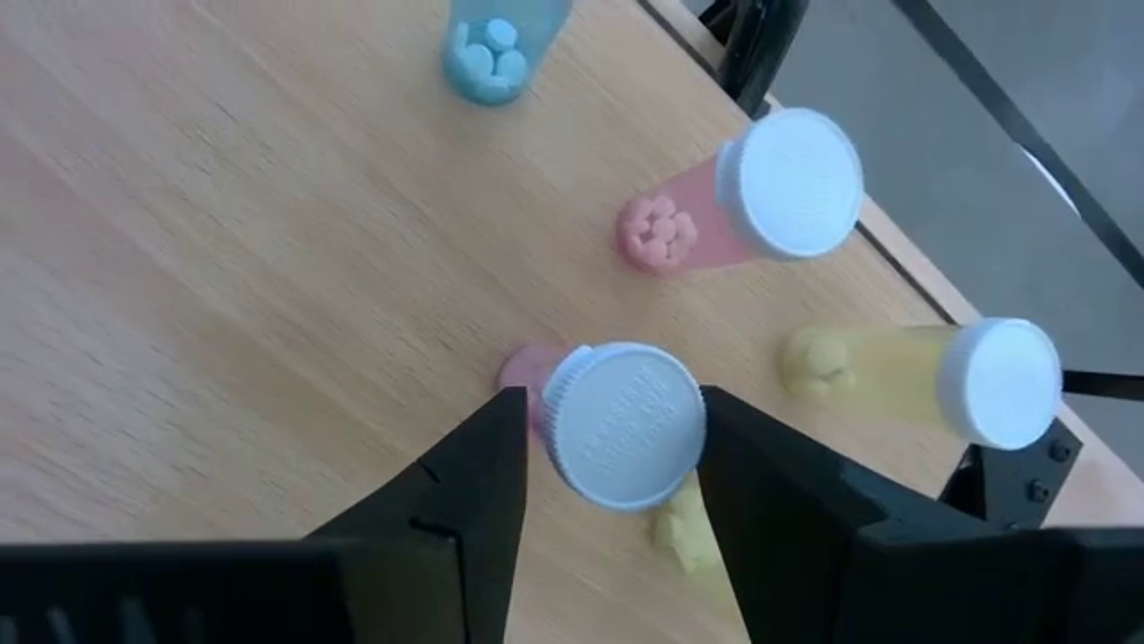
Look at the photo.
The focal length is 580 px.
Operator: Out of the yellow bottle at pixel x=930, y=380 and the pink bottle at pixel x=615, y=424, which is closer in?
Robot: The pink bottle is closer to the camera.
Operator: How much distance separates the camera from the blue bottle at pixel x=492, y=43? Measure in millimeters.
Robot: The camera is 139 millimeters from the blue bottle at pixel x=492, y=43.
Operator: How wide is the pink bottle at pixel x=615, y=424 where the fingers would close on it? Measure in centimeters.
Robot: The pink bottle at pixel x=615, y=424: about 2.5 centimeters.
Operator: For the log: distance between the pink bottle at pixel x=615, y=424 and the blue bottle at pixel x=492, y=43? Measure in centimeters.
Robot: About 9.9 centimeters, straight-line.
